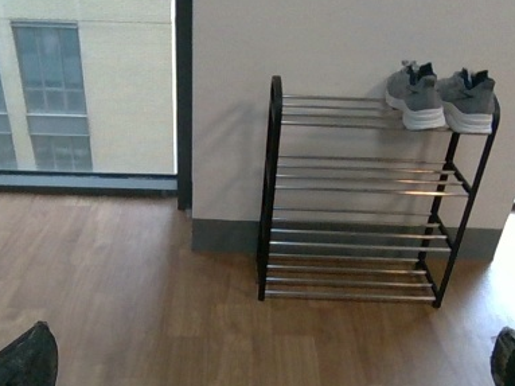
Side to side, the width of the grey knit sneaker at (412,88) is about 111 millimetres.
